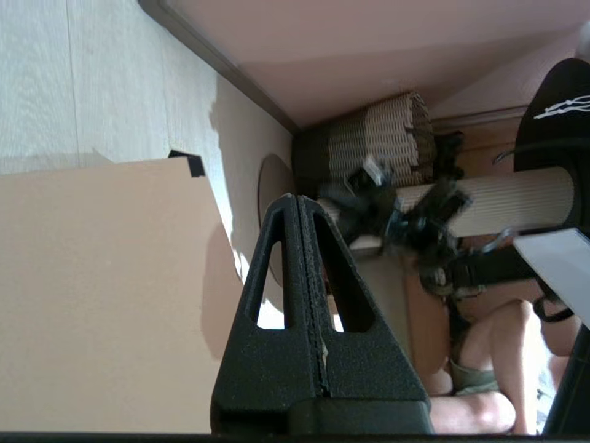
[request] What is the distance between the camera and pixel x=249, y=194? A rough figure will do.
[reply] 85 cm or so.
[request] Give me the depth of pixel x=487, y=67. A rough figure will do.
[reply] Pixel x=487, y=67 sits about 96 cm away.
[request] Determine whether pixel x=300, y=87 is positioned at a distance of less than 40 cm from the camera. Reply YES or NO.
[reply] NO
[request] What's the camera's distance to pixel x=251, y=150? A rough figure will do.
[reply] 88 cm, roughly.
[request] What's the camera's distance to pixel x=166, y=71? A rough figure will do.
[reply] Depth: 60 cm.
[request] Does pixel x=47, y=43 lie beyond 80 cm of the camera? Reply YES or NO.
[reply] NO
